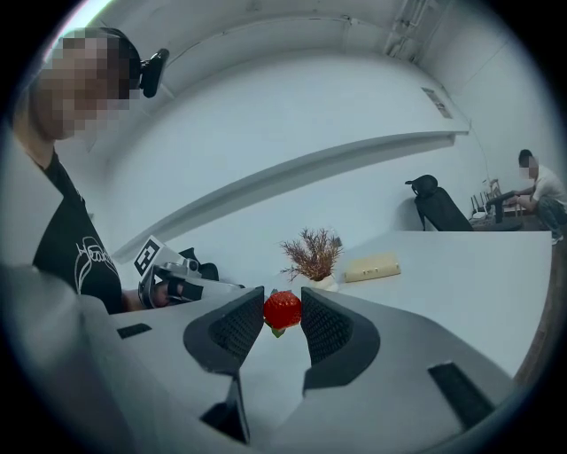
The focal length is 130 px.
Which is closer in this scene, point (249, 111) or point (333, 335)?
point (333, 335)

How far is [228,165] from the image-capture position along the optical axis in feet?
2.905

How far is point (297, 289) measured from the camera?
0.622m

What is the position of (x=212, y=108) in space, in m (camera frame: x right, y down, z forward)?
(-0.677, -1.092, 0.936)

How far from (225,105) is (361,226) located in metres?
1.581

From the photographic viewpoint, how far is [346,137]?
32.44 inches

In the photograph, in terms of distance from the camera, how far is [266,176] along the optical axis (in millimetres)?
953

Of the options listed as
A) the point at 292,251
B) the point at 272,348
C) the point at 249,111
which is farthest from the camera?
the point at 249,111

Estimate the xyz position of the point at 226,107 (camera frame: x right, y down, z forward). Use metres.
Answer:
(-0.518, -1.049, 0.921)

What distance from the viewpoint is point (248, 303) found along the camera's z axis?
0.088 meters

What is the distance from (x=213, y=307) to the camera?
67 mm

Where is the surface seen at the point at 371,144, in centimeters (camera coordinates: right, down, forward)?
(73.1, -66.9, 90.0)

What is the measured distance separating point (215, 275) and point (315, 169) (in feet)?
3.521

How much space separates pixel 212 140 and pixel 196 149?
16.2cm

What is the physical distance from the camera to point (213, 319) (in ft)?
0.179

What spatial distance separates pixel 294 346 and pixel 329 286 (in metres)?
0.241

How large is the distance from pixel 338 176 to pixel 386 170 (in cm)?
46.5

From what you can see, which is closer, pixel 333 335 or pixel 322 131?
pixel 333 335

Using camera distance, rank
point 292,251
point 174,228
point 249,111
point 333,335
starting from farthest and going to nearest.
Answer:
point 174,228 → point 249,111 → point 292,251 → point 333,335

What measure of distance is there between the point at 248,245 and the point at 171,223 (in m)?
0.824

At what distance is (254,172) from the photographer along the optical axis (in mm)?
865

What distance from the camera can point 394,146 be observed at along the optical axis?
938mm
